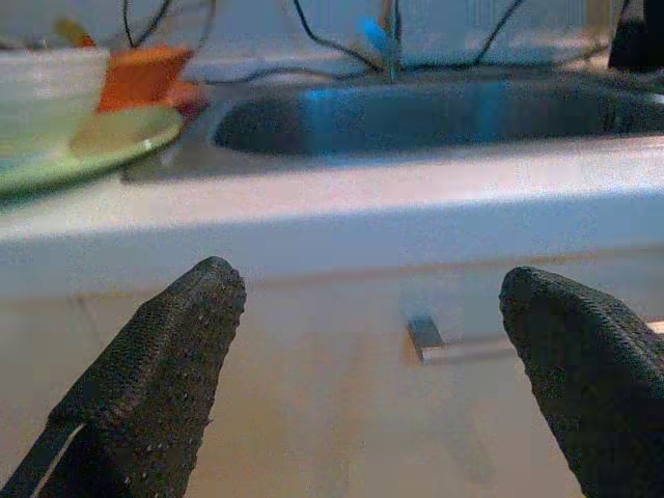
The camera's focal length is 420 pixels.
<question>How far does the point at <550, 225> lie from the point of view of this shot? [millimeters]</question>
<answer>220</answer>
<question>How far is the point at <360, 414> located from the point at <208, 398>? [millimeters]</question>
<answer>229</answer>
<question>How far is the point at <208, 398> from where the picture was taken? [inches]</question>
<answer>3.3</answer>
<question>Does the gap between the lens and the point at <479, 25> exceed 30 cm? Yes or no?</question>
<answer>yes</answer>
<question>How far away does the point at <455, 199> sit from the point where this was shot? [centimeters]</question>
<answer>21.7</answer>
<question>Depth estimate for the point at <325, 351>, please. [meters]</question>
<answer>0.257</answer>
